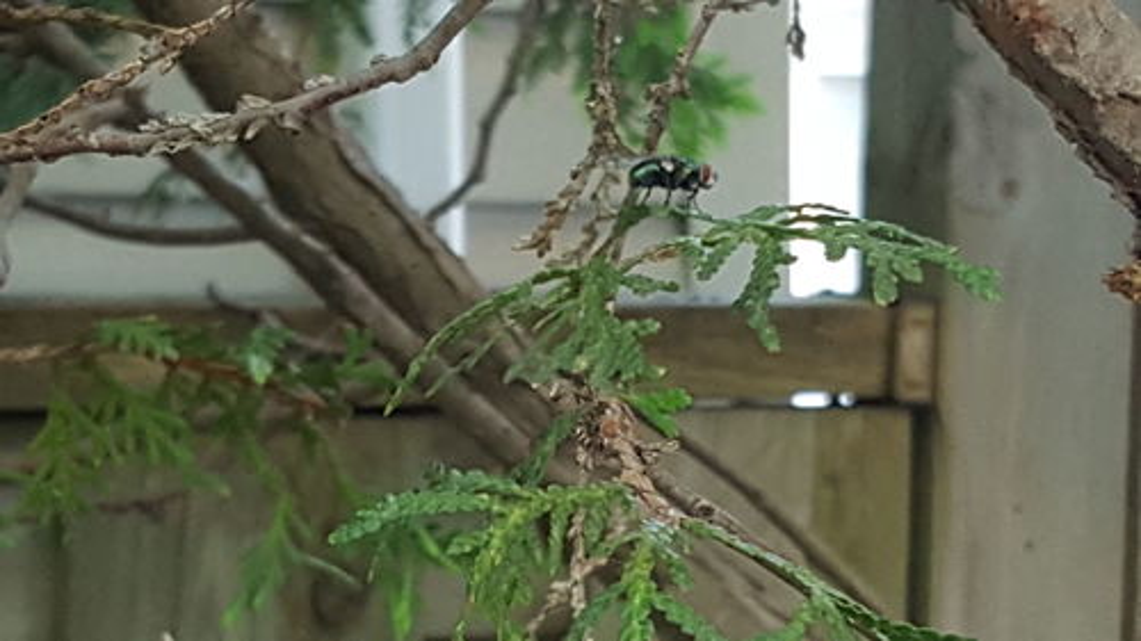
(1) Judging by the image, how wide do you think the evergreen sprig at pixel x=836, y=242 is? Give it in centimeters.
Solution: 1.6 cm wide.
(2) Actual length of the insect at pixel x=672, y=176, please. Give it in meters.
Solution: 0.010 m, roughly.
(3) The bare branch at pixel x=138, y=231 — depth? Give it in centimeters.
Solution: Maybe 47.6 cm.
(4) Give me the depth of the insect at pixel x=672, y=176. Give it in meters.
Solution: I'd estimate 0.301 m.
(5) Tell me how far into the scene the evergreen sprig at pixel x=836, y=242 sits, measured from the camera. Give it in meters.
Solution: 0.273 m or so.
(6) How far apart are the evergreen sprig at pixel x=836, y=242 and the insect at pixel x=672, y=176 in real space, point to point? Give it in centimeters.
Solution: I'd say 3.4 cm.
